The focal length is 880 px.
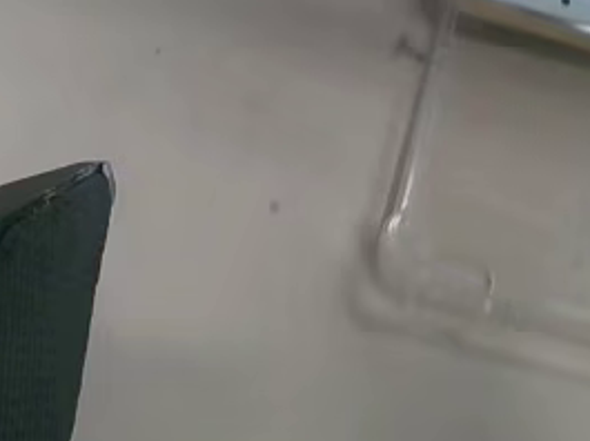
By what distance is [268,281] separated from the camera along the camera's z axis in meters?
0.159

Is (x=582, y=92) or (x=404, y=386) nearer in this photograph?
(x=404, y=386)

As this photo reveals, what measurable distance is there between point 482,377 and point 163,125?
0.079 meters

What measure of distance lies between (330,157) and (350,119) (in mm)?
11

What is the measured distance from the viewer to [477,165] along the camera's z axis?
17.7 centimetres

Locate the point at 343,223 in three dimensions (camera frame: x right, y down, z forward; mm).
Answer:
(9, 0, 169)

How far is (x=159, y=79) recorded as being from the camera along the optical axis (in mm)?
184

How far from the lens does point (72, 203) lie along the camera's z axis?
0.295ft

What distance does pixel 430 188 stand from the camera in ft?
0.572

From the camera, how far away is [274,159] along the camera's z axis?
0.176 metres

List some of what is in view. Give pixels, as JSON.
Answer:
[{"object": "clear case", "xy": [553, 188]}]

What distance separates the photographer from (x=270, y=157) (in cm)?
17.6

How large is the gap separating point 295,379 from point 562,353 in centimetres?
4.7

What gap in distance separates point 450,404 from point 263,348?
33mm

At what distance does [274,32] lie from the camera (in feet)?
0.642

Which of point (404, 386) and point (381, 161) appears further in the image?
point (381, 161)

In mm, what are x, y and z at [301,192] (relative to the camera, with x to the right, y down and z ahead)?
(1, -6, 172)
